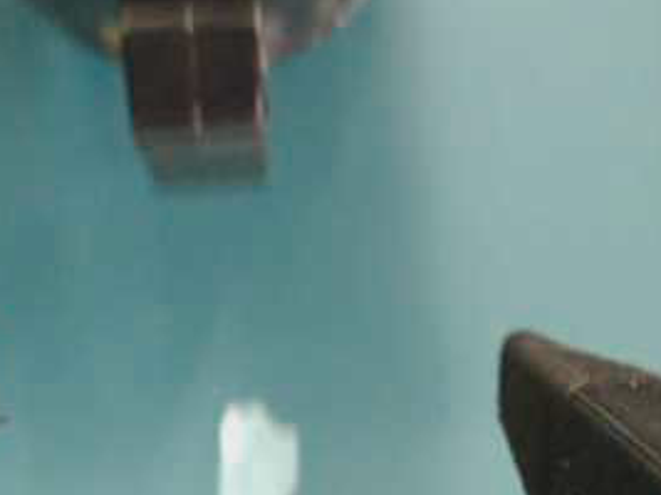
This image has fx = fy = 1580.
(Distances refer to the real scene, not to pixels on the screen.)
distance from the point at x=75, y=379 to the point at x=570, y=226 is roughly 8 centimetres
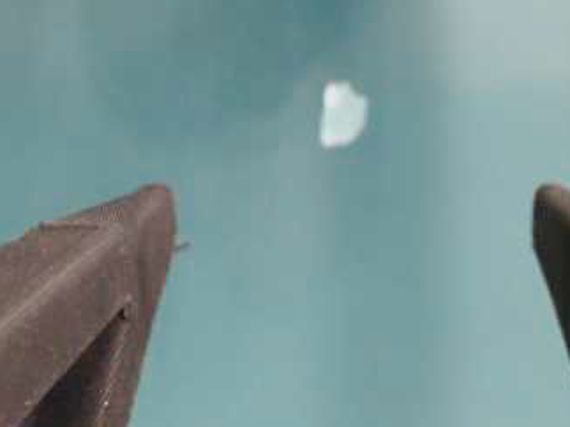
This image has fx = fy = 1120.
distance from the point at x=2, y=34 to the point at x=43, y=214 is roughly 5 centimetres
